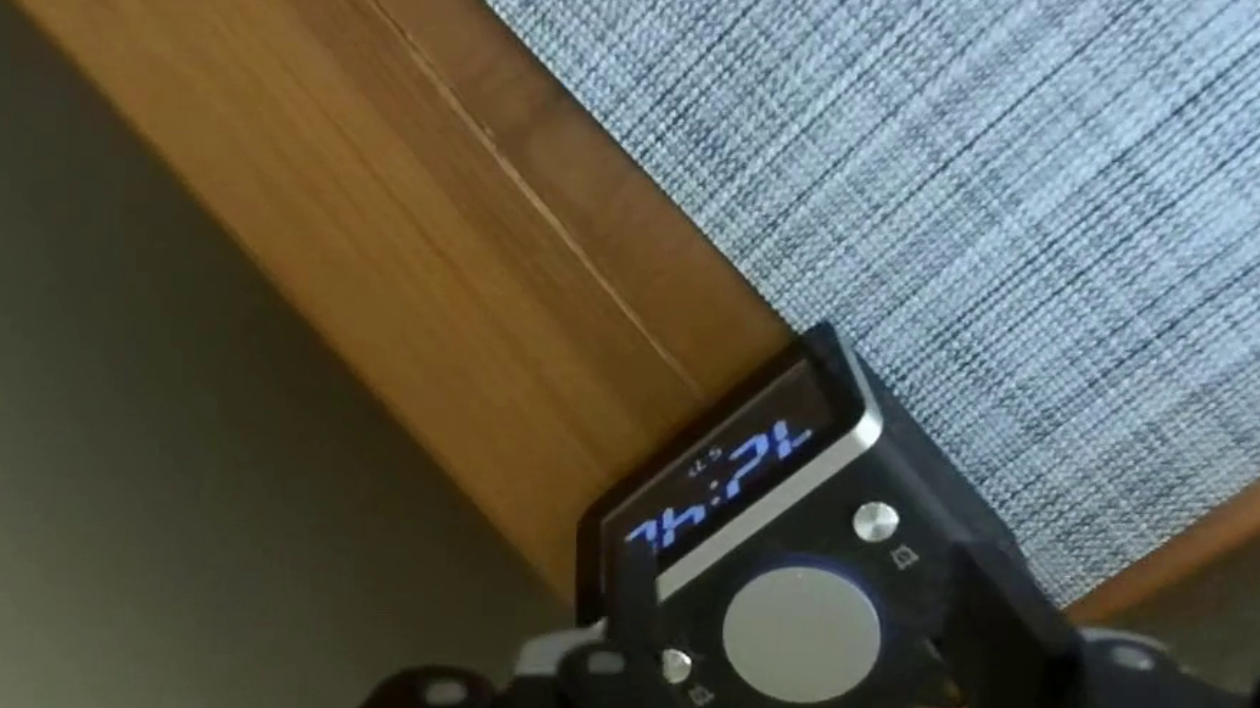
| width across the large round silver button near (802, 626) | 3.8 cm. |
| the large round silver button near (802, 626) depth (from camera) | 26.0 cm. |
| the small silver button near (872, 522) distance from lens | 25.1 cm. |
